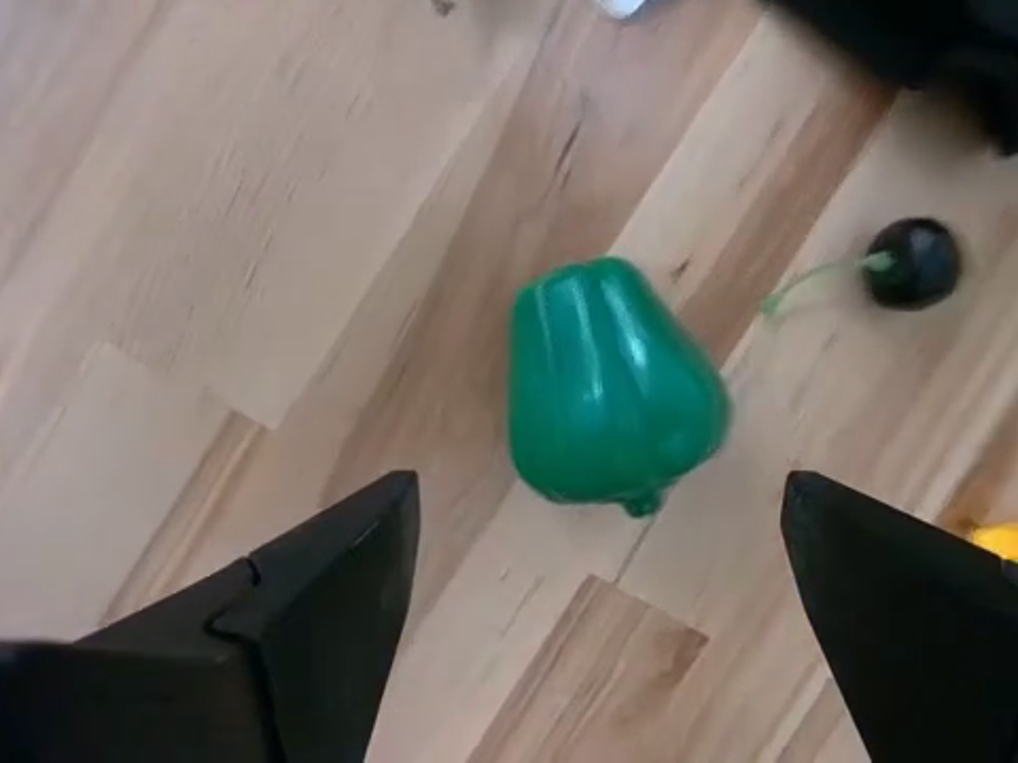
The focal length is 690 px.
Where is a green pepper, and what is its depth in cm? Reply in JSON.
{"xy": [611, 391], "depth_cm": 14.0}
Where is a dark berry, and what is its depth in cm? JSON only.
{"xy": [913, 259], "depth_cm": 17.4}
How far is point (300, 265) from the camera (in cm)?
15.9
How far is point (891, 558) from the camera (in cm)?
7.9
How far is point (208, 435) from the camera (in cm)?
16.0
